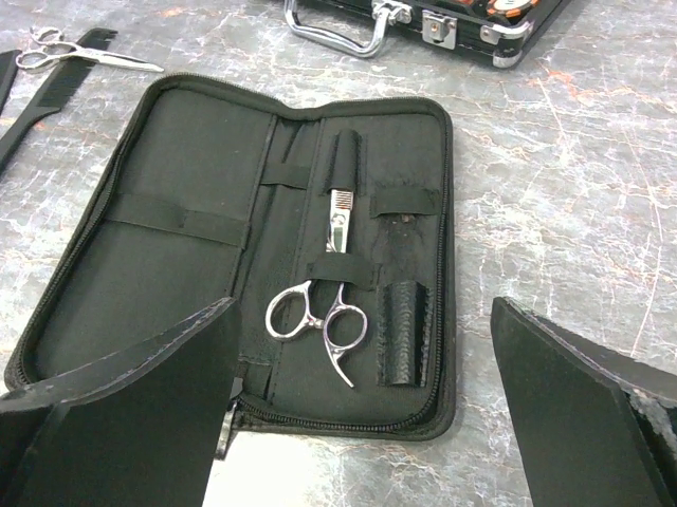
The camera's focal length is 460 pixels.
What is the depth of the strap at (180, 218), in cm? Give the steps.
Actual span ≈ 7.6 cm
Endpoints: (112, 204), (247, 233)
Apparent span = √((247 - 112)² + (233 - 204)²) = 138 px
Depth = focal length × actual span / apparent span = 460 × 7.6 / 138 = 25.3 cm
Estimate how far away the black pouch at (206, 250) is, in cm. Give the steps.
Actual span ≈ 20.6 cm
Endpoints: (73, 237), (453, 276)
Apparent span = √((453 - 73)² + (276 - 237)²) = 382 px
Depth = focal length × actual span / apparent span = 460 × 20.6 / 382 = 24.8 cm
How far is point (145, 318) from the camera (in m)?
0.235
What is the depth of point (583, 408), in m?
0.086
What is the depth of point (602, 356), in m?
0.094
